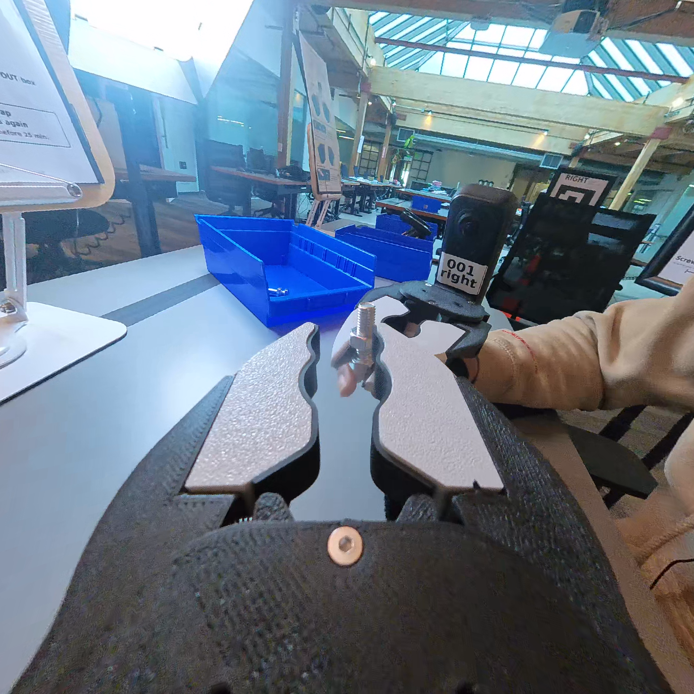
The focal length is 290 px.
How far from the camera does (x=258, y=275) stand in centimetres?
39.4

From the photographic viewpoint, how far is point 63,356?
0.991ft

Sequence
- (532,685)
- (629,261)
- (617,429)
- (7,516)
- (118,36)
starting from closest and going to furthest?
1. (532,685)
2. (7,516)
3. (118,36)
4. (617,429)
5. (629,261)

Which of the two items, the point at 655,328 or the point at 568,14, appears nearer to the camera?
the point at 655,328

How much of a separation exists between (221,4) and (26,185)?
429mm

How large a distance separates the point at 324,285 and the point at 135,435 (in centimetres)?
44.3

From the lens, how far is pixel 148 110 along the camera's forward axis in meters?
3.846

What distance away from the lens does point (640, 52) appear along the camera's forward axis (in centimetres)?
448.0

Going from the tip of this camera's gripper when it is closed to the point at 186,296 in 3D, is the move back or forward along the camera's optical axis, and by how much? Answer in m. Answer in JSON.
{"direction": "forward", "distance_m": 0.328}

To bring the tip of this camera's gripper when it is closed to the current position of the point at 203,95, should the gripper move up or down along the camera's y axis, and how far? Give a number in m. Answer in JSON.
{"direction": "up", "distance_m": 0.443}

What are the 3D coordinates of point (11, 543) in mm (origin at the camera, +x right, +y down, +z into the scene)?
(-197, 115, 171)

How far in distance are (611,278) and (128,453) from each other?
1.752m

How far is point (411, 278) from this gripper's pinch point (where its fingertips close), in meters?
0.732

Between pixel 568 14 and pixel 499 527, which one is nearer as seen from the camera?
pixel 499 527

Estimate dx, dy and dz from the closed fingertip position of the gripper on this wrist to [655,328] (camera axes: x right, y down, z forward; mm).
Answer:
(326, -11, 163)

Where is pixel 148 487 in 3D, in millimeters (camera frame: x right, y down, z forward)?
(-43, 30, 62)

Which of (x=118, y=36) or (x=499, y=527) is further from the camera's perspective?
(x=118, y=36)

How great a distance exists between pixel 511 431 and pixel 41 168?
42.7cm

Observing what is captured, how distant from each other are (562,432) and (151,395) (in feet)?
1.491

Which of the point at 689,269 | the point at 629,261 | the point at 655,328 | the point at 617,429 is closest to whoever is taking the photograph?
the point at 655,328

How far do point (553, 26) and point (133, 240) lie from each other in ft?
16.577

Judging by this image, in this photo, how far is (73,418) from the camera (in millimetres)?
248

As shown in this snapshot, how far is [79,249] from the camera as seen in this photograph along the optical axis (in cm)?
215.2

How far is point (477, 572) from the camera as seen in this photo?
0.154 ft

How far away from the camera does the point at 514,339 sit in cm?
34.6

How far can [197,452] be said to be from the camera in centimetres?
7.0

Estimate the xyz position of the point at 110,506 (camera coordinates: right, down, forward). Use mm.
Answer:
(-48, 32, 59)
